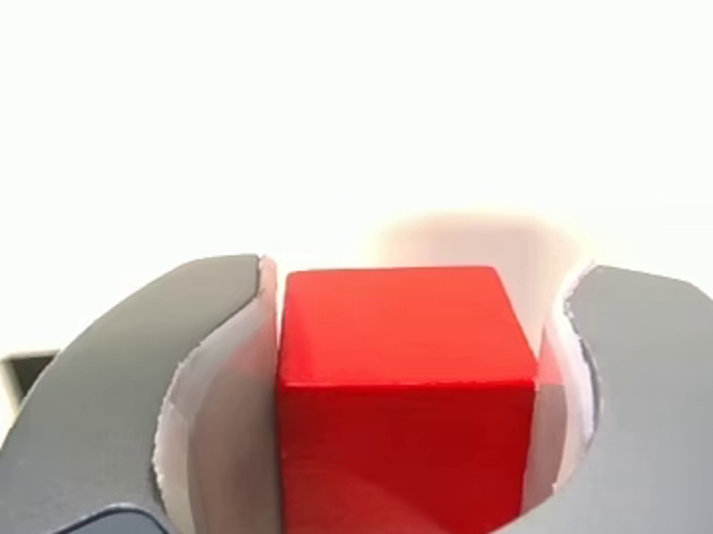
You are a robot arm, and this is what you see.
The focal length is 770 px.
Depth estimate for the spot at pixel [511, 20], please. 218 mm
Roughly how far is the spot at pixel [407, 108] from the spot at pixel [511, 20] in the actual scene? 35 mm
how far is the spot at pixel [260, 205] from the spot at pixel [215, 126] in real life 27 mm
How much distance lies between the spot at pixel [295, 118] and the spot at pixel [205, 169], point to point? 31 mm
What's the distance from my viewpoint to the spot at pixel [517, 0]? 216 mm
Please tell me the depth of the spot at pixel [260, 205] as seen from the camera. 237 mm
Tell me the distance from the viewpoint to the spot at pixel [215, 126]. 227 mm
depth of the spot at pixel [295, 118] 227 mm
